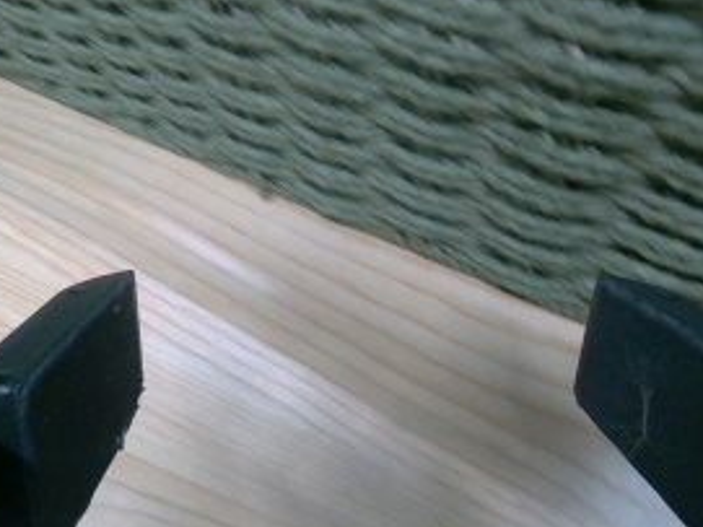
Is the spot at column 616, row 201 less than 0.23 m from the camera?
yes
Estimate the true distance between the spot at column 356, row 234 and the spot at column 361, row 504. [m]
0.074 m
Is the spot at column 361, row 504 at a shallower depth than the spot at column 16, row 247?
yes
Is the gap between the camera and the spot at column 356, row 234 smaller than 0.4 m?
yes
